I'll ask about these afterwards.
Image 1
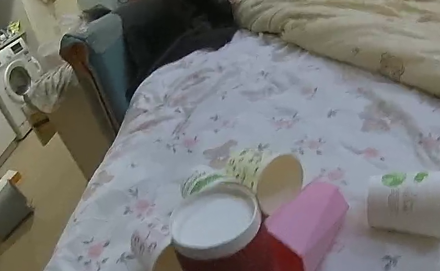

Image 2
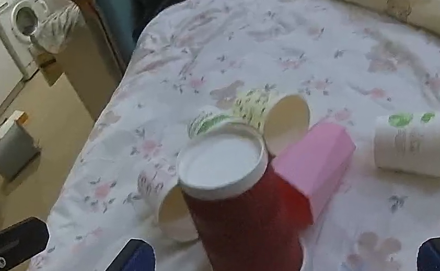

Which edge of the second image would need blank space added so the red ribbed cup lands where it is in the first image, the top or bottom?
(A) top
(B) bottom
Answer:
(A) top
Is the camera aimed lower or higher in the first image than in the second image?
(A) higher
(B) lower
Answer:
(A) higher
